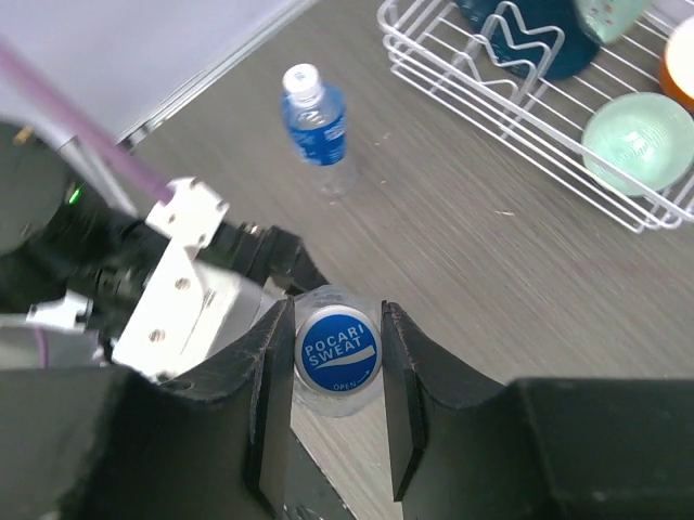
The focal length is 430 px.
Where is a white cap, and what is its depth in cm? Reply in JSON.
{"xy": [303, 78], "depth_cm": 37.0}
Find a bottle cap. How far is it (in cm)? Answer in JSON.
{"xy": [337, 347], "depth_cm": 13.3}
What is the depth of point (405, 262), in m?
0.533
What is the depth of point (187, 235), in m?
0.145
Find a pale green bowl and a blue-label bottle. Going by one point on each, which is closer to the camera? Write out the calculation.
Pale green bowl: pixel (638, 139), depth ≈ 46.8 cm
Blue-label bottle: pixel (318, 121), depth ≈ 39.6 cm
Comparison: 39.6 < 46.8
Answer: blue-label bottle
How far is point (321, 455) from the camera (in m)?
0.497
